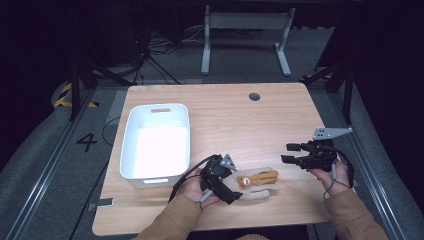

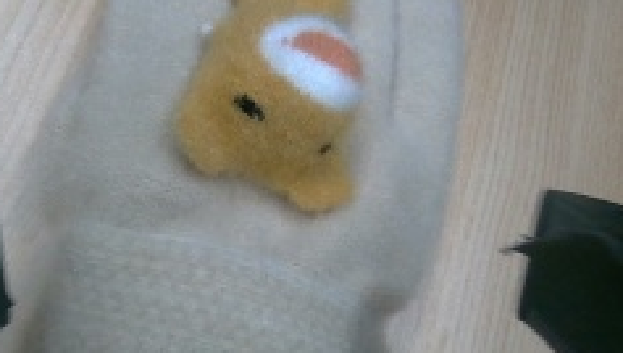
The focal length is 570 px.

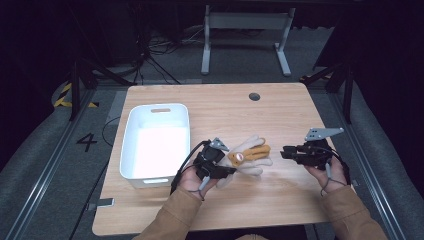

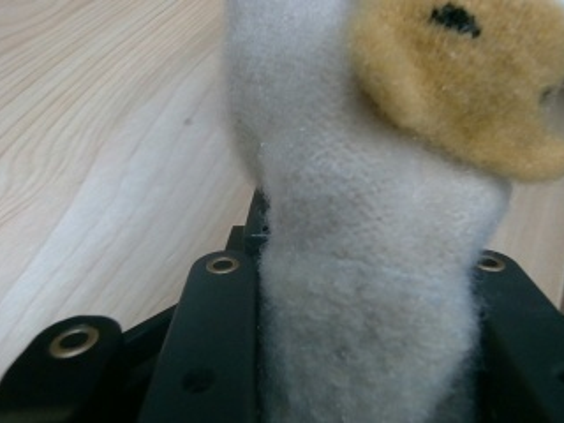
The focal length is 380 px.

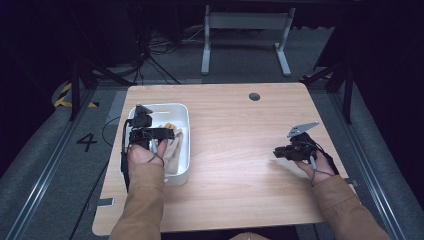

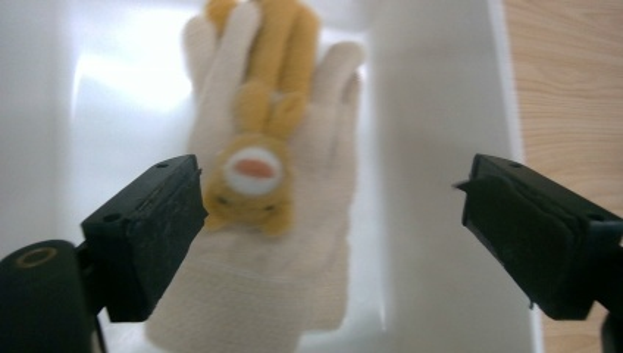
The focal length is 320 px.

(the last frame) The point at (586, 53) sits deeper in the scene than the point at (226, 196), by 18 centimeters.
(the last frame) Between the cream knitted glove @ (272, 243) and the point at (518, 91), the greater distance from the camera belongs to the point at (518, 91).
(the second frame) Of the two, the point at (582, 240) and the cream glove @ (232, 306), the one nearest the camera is the point at (582, 240).
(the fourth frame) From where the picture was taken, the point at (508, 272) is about 8 centimeters away.
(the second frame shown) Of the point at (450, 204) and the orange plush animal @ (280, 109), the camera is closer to the orange plush animal @ (280, 109).
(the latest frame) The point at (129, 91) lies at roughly 17 centimeters from the camera.
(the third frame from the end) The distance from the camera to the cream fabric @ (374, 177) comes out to 6 centimeters.
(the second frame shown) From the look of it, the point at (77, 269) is 10 centimeters from the camera.
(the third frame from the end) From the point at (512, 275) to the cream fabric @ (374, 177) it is 4 centimeters.
